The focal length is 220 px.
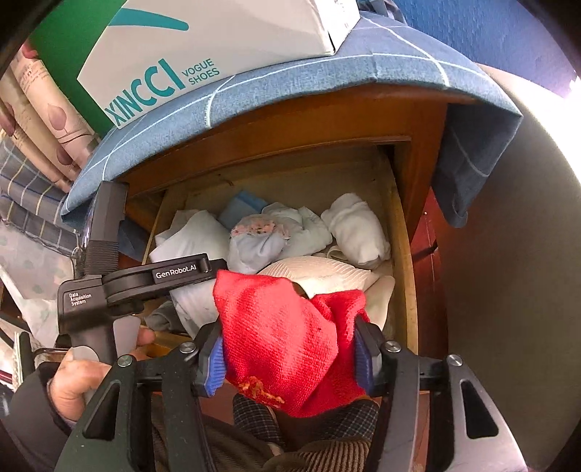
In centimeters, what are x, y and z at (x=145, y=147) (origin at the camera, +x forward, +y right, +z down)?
(12.3, -10.1, -6.9)

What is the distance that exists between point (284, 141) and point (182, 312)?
0.185m

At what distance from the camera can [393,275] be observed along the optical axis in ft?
0.760

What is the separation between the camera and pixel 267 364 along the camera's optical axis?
3.32 inches

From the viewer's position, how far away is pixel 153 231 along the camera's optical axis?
0.340 meters

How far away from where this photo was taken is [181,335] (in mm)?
242

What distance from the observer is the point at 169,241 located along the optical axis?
0.226m

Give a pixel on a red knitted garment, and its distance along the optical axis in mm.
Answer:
(283, 344), 87 mm

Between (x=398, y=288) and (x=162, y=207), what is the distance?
39.0cm

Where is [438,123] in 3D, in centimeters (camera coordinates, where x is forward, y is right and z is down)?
(13.6, 12.8, -10.3)

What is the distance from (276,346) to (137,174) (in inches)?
10.55

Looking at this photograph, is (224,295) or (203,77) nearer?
(224,295)

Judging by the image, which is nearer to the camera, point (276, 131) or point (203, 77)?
point (203, 77)

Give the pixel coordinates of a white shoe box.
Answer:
(203,43)

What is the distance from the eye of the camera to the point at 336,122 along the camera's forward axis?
0.162 m

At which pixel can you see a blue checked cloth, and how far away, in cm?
[326, 84], 8.3 cm

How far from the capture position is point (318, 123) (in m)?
0.165

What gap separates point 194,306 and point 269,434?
0.407 metres

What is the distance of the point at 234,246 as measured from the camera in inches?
9.26

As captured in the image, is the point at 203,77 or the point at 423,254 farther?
the point at 423,254
